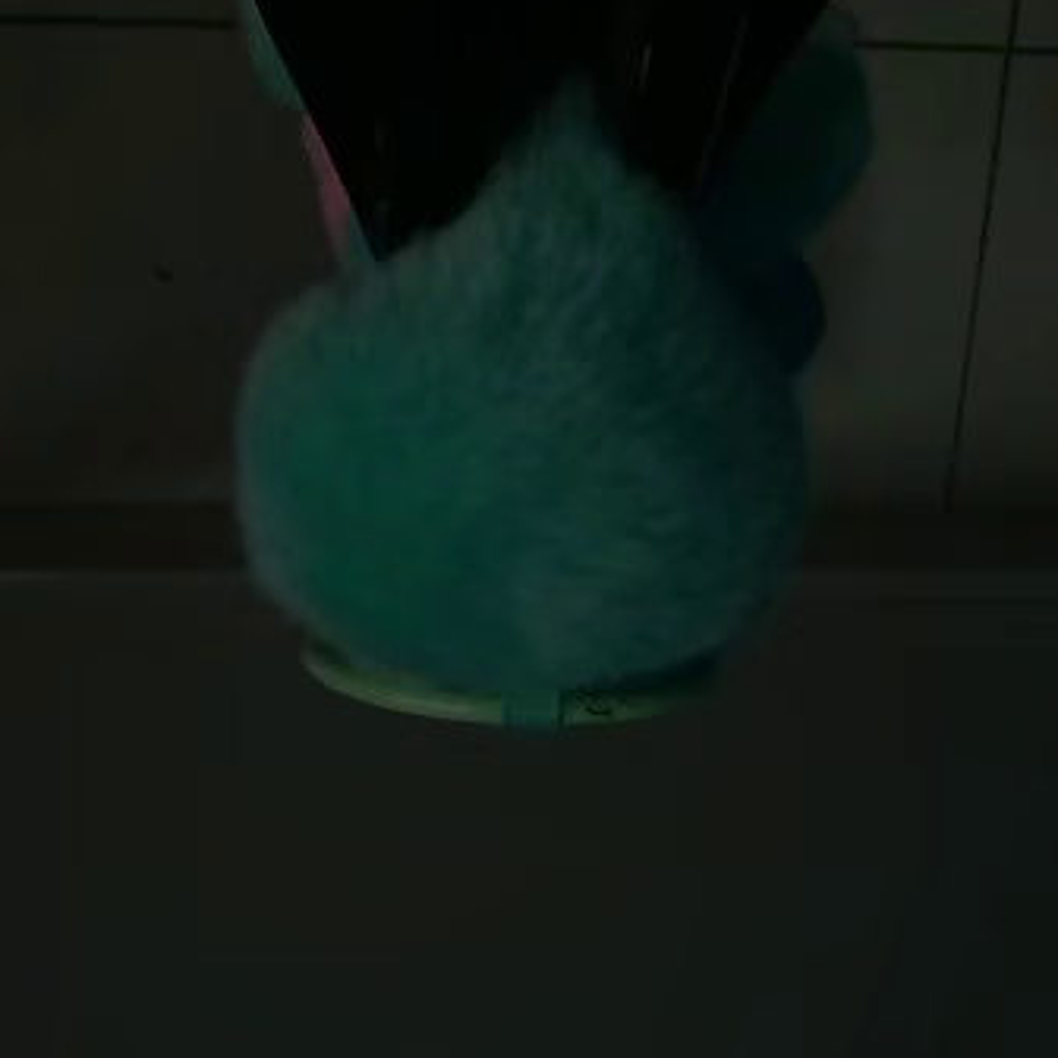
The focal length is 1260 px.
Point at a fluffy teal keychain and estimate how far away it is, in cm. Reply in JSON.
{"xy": [521, 445], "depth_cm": 7.7}
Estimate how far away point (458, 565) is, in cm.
8.2
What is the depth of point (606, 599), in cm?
8.0
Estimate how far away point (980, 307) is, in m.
0.742
